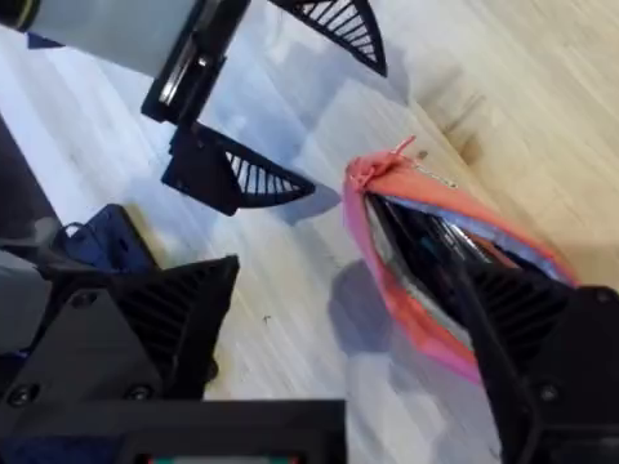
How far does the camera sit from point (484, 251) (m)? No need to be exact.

0.34 metres

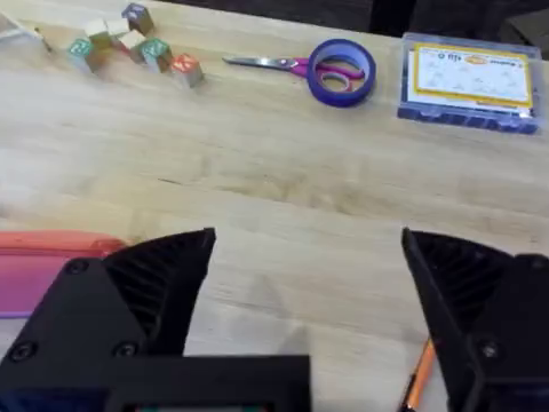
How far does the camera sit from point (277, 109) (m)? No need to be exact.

0.59 metres

